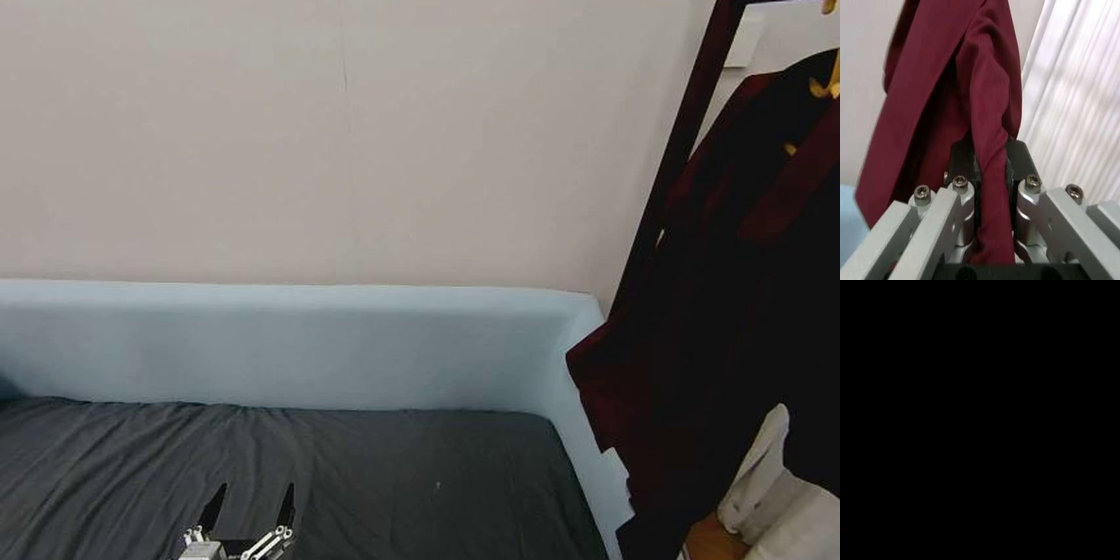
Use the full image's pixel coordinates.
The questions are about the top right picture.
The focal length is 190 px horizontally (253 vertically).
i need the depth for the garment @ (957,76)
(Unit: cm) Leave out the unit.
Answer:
13.1
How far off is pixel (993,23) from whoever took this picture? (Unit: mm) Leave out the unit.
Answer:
125
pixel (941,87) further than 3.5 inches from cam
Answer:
Yep.
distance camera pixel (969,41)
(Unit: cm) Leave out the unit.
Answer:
11.9
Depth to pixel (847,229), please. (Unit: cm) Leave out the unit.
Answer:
58.9
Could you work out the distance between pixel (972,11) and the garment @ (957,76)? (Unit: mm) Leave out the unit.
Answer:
34
